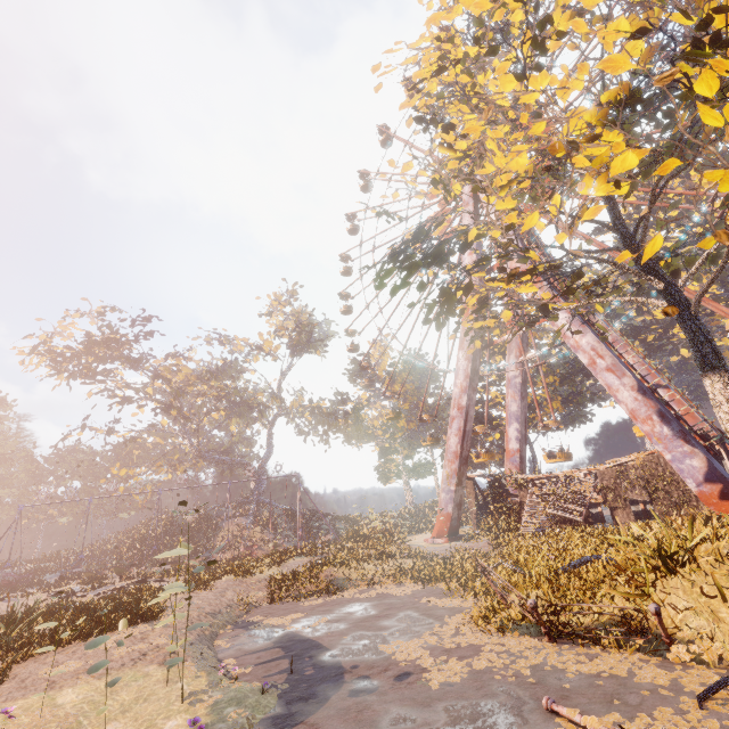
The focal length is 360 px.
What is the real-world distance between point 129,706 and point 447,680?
17.7ft

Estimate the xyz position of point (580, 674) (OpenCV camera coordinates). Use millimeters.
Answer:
(3565, 5126, 6020)

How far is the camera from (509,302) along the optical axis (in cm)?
1172

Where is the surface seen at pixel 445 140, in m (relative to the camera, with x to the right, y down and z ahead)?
(2.13, -5.87, 9.55)

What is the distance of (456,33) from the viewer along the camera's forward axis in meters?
12.9

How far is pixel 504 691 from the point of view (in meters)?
5.77

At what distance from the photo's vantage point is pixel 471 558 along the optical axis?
16109mm

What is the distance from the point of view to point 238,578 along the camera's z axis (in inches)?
645

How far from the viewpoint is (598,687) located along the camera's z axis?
5586 millimetres

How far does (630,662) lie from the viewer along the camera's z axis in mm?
6242

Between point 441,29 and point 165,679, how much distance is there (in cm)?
5323

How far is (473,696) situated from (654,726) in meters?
2.36

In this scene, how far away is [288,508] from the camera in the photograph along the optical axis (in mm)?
42188

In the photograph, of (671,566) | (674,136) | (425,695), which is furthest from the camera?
(674,136)

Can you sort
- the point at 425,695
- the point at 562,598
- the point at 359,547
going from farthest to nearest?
1. the point at 359,547
2. the point at 562,598
3. the point at 425,695

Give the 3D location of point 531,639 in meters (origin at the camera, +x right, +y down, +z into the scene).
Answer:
(3.49, 5.75, 7.62)

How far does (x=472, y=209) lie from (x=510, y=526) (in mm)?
23368

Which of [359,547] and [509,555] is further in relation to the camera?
[359,547]

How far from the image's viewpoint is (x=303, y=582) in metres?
15.2

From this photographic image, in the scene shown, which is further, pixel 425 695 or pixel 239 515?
pixel 239 515

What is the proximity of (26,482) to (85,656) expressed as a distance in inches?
3210

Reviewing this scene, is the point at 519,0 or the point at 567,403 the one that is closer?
the point at 519,0

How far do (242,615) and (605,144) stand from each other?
55.1 ft
